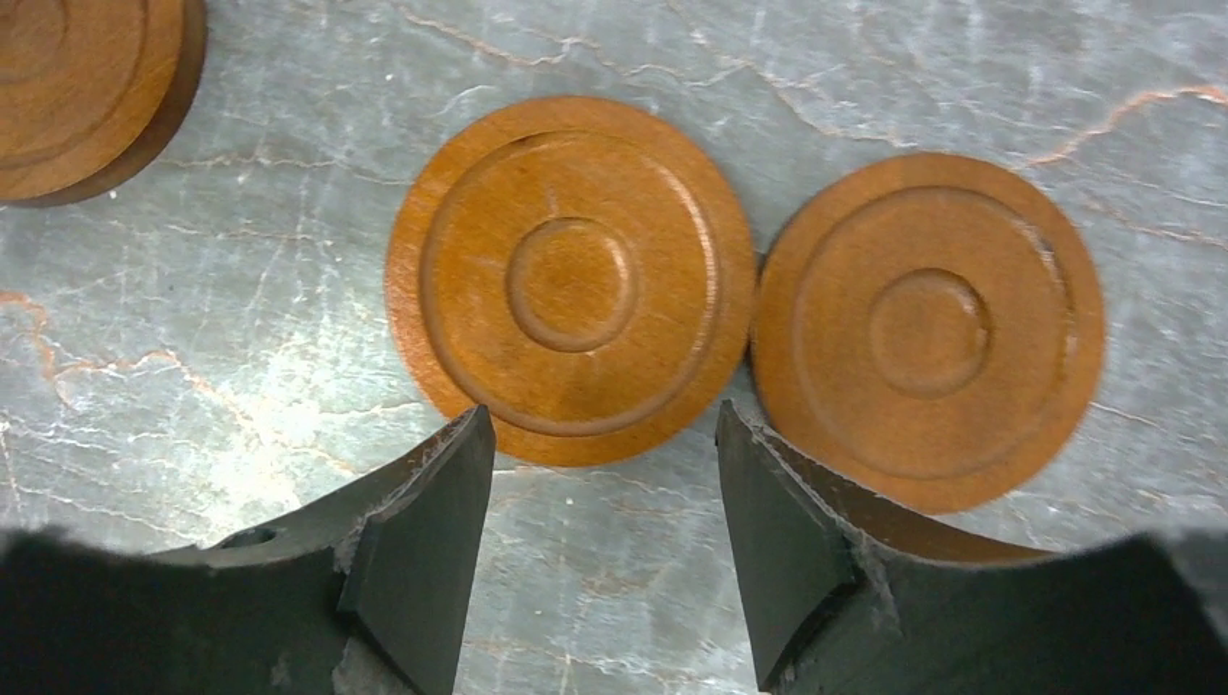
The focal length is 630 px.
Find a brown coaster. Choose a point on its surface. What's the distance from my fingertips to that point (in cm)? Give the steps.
Where the fingertips would meet: pixel (604, 420), depth ≈ 15.0 cm
Brown coaster: pixel (931, 314), depth ≈ 19.3 cm
Forward = object depth - fingertip depth = 19.3 - 15.0 = 4.3 cm
Right of the fingertips ≈ 10.1 cm
Down from the fingertips ≈ -2.8 cm
Distance = √(forward² + right² + down²) = √(4.3² + 10.1² + (-2.8)²) = 11.3 cm
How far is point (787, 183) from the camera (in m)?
0.196
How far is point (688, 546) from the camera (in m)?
0.200
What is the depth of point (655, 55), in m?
0.193
